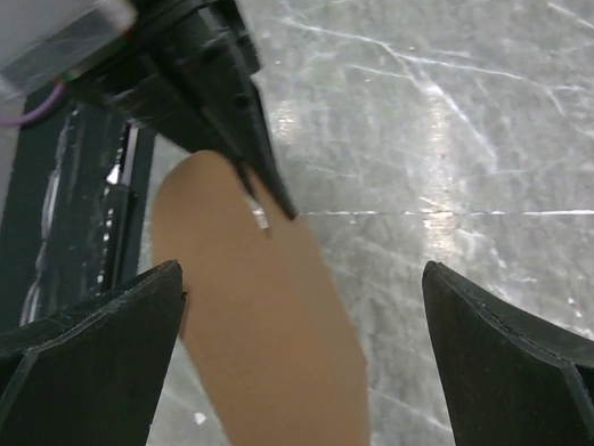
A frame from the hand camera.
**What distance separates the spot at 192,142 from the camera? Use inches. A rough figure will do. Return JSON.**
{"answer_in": 8}

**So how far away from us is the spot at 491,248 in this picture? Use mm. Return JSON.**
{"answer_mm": 350}

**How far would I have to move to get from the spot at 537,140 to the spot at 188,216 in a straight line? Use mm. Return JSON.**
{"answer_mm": 310}

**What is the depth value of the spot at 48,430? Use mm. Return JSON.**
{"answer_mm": 78}

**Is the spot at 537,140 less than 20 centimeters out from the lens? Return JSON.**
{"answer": false}

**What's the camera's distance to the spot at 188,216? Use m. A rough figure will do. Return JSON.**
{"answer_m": 0.18}

